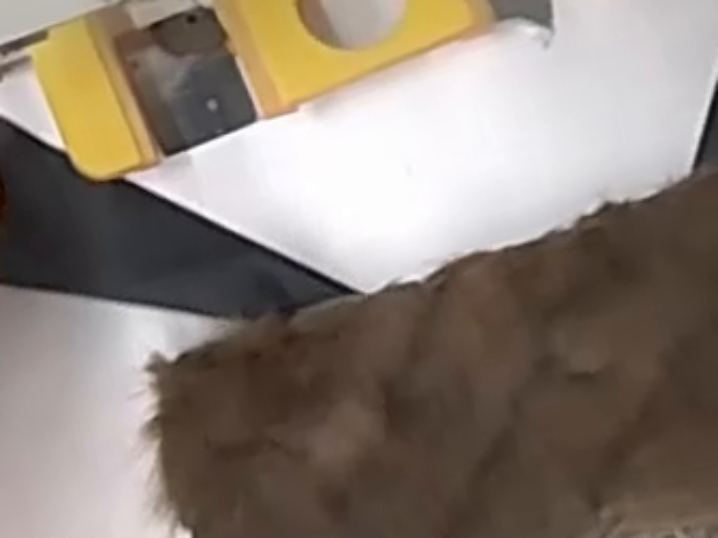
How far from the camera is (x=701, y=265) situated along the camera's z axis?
0.350 metres

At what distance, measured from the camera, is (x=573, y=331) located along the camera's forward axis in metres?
0.353

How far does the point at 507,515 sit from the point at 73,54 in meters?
0.176

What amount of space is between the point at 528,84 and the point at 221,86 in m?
0.093

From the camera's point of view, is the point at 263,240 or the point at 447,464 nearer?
the point at 447,464

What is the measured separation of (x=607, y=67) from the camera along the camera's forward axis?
1.283 ft

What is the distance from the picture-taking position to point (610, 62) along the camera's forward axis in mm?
392

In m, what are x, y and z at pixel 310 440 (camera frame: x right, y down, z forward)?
(-0.012, 0.045, 0.348)

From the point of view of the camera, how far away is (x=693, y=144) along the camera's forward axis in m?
0.383

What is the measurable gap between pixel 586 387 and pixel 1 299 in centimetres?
16.4

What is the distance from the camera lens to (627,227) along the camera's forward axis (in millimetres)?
350

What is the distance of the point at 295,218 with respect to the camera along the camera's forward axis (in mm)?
386

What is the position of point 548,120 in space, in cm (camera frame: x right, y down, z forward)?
(5.7, -4.4, 38.8)

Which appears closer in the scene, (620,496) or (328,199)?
(620,496)

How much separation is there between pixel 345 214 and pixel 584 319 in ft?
0.258

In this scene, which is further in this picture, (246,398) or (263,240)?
(263,240)

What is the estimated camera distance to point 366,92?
394 mm

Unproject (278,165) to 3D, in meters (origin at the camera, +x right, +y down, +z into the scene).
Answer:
(-0.024, -0.031, 0.391)

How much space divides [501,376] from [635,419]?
0.038 metres

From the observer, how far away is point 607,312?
35.1 cm
